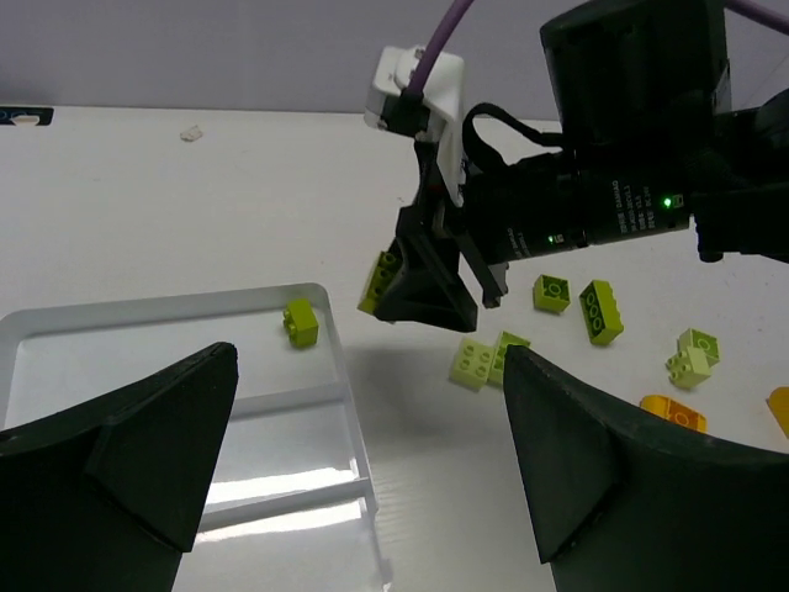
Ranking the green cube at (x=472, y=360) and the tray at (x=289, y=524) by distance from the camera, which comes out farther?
The green cube.
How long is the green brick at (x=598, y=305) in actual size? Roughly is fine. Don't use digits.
Three inches.
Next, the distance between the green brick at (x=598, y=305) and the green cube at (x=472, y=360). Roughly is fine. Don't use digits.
Six inches.
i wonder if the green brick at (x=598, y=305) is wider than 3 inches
No.
